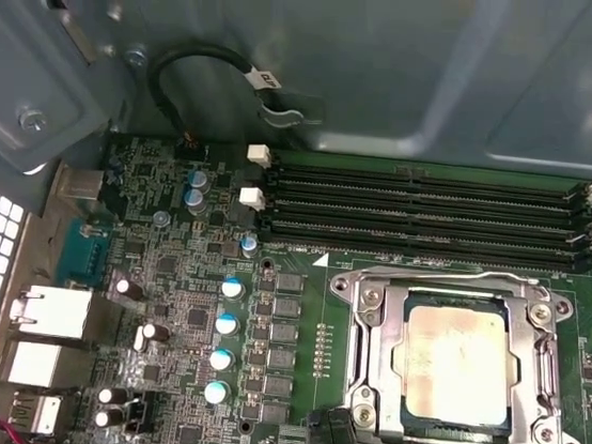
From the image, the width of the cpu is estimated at 4cm.
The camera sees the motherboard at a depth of 18cm.
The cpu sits 16cm from the camera.
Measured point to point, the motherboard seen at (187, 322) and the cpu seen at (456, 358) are 11cm apart.
